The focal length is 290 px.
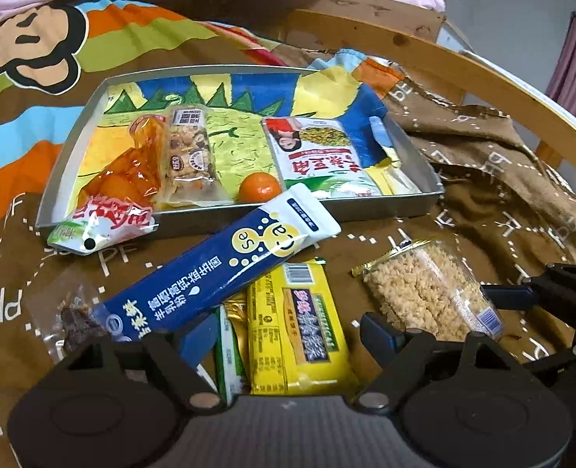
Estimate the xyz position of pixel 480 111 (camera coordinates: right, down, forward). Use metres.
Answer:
(0.249, -0.163, 0.289)

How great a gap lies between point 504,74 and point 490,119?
143mm

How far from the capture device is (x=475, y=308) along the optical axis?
162 millimetres

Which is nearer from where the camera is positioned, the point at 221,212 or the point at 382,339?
the point at 382,339

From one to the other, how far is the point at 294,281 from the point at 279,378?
6.1cm

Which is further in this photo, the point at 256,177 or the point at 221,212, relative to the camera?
the point at 256,177

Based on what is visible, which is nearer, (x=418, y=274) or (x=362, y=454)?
(x=362, y=454)

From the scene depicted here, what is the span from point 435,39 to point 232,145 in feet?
1.366

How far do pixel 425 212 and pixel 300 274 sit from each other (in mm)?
163

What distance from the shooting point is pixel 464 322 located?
0.156 m

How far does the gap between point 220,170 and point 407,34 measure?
0.414 meters

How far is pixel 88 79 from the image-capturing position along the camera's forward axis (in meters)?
0.277

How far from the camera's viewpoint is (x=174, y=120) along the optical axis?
0.245 metres

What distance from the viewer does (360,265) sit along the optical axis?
20.4 cm

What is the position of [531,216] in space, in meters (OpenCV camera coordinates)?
(0.252, -0.022, 0.219)

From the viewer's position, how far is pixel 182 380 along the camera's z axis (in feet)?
0.213

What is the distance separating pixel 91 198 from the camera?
0.160 metres

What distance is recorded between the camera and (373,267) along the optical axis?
19.5 centimetres

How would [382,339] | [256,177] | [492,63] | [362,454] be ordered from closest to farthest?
1. [362,454]
2. [382,339]
3. [256,177]
4. [492,63]

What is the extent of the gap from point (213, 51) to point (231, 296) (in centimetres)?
37.3

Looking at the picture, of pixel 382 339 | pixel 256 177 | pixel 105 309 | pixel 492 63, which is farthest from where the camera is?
pixel 492 63

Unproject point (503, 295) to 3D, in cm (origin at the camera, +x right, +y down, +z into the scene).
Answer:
(15.2, 4.1, 15.8)

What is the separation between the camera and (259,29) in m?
0.613
